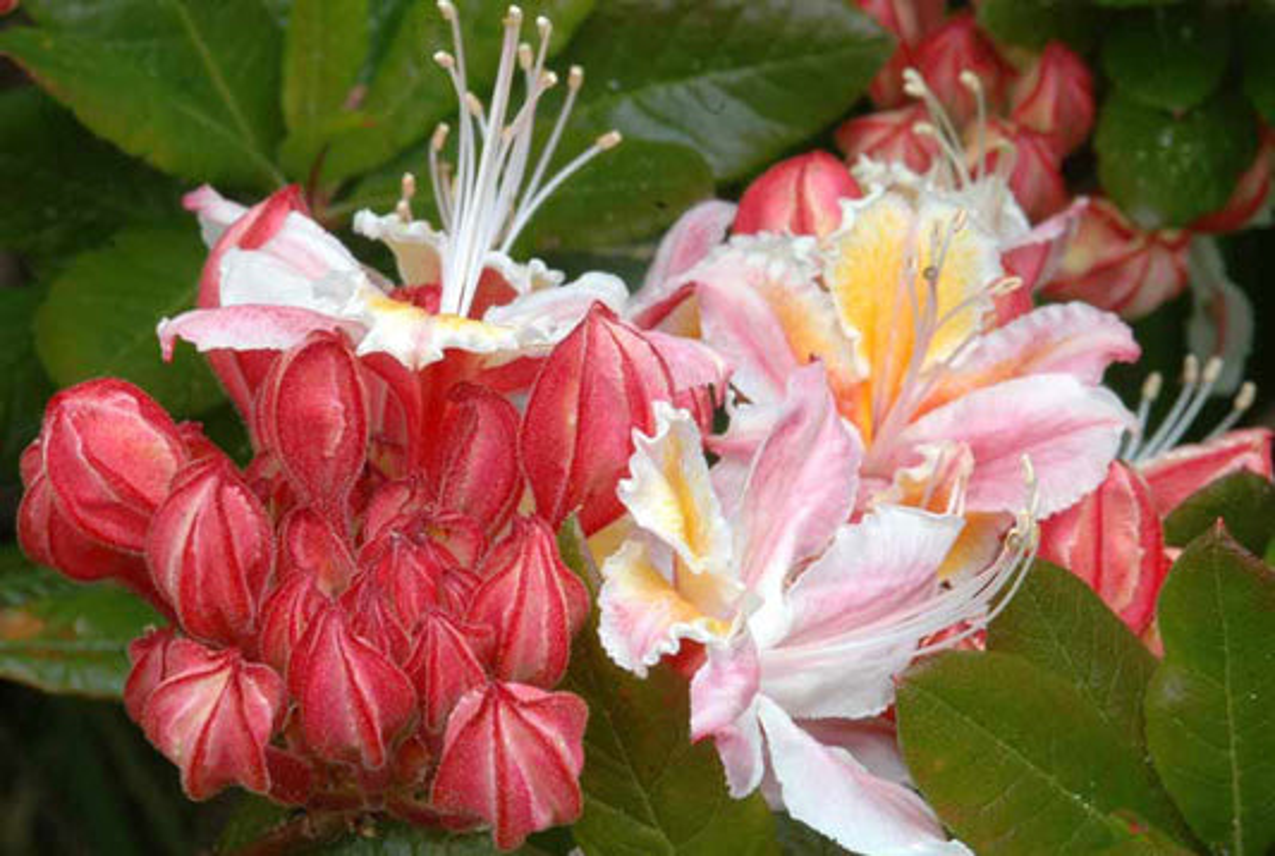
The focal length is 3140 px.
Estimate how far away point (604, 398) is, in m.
0.303
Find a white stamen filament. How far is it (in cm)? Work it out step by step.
Location: (1182, 410)
Endpoints: (1120, 450), (1252, 383)
Size in pixels = √((1252 − 1120)² + (450 − 383)²) = 148 px
Physical size ≈ 1.9 cm
Distance from the camera = focal length × physical size ÷ size in pixels = 3140 × 1.9 ÷ 148 = 40.3 cm
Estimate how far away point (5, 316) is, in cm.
38.7
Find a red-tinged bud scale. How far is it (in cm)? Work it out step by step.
Location: (589, 417)
Endpoints: (556, 524), (620, 321)
Size in pixels = √((620 − 556)² + (524 − 321)²) = 213 px
Physical size ≈ 2.1 cm
Distance from the camera = focal length × physical size ÷ size in pixels = 3140 × 2.1 ÷ 213 = 31.0 cm
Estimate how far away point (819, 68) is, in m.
0.397
